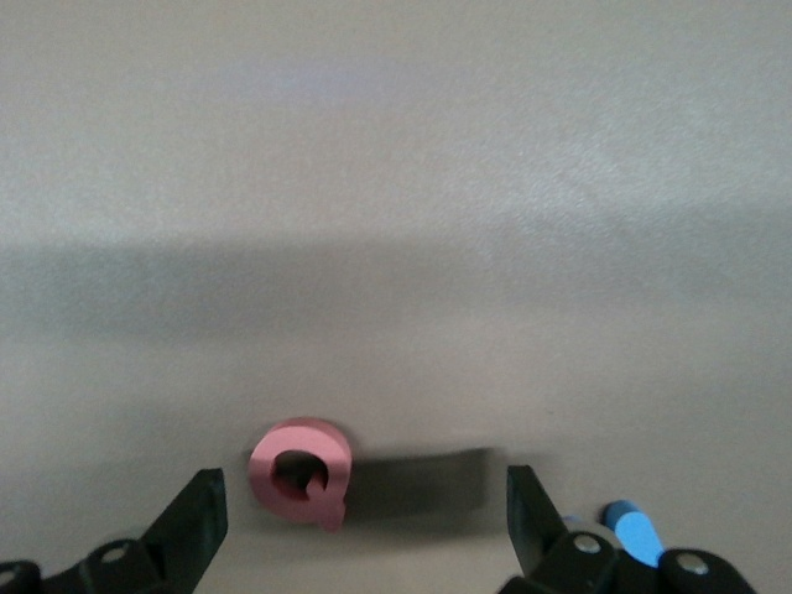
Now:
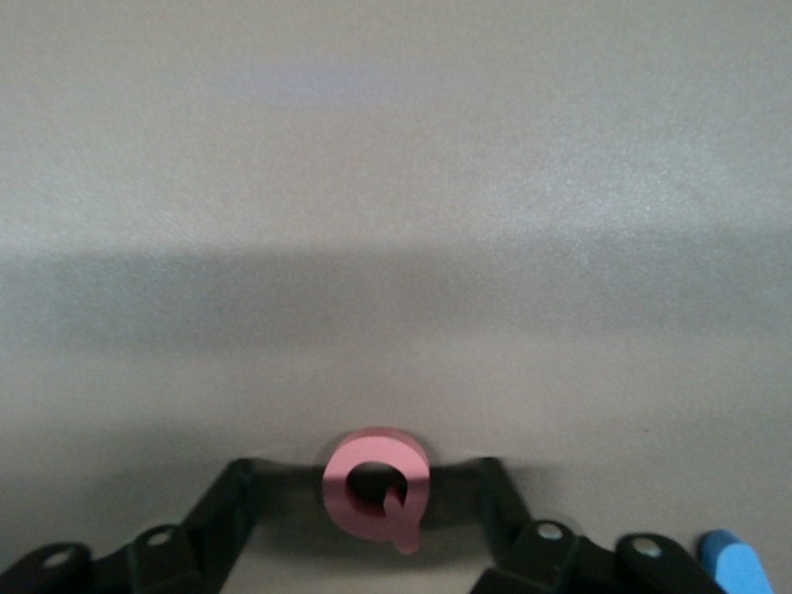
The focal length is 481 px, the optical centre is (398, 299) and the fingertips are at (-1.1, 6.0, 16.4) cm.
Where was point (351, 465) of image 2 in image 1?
[275, 453]
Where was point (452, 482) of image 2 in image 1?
[375, 466]
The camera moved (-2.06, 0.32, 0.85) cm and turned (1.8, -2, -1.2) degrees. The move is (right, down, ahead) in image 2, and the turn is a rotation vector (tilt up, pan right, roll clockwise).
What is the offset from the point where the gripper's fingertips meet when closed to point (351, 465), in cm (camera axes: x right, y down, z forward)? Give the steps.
Match in image 1: (275, 453)
Lens distortion: small
Without the rotation = (275, 453) rotated by (-1.8, 2, 1.2) degrees = (288, 466)
Disparity in x = 288 - 351 = -63 px
Pixels from centre = 288 - 398 = -110 px
Depth = (focal length * move right - pixels from centre * move ahead) / disparity = (481 * (-2.06) - (-110) * 0.85) / (-63) = (-990.86 - (-93.5)) / (-63) = -897.36 / (-63) = 14.2 cm
Right of the camera = (x - centre x) * depth / focal length = (351 - 398) * 14.2 / 481 = -1.4 cm
Down from the camera = (y - centre y) * depth / focal length = (465 - 299) * 14.2 / 481 = 4.9 cm
From the fingertips = (right, down, depth) - fingertips = (-1.4, 4.9, 14.2) - (-1.1, 6.0, 16.4) = (-0.3, -1.1, -2.2) cm
Is that point where the fingertips would close? maybe
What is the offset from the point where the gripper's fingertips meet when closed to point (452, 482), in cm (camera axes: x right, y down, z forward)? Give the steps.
Match in image 1: (375, 466)
Lens distortion: small
Without the rotation = (375, 466) rotated by (-1.8, 2, 1.2) degrees = (388, 483)
Disparity in x = 388 - 452 = -64 px
Pixels from centre = 388 - 398 = -10 px
Depth = (focal length * move right - pixels from centre * move ahead) / disparity = (481 * (-2.06) - (-10) * 0.85) / (-64) = (-990.86 - (-8.5)) / (-64) = -982.36 / (-64) = 15.3 cm
Right of the camera = (x - centre x) * depth / focal length = (452 - 398) * 15.3 / 481 = 1.7 cm
Down from the camera = (y - centre y) * depth / focal length = (482 - 299) * 15.3 / 481 = 5.8 cm
From the fingertips = (right, down, depth) - fingertips = (1.7, 5.8, 15.3) - (-1.1, 6.0, 16.4) = (2.8, -0.2, -1.1) cm
Is that point where the fingertips would close? maybe
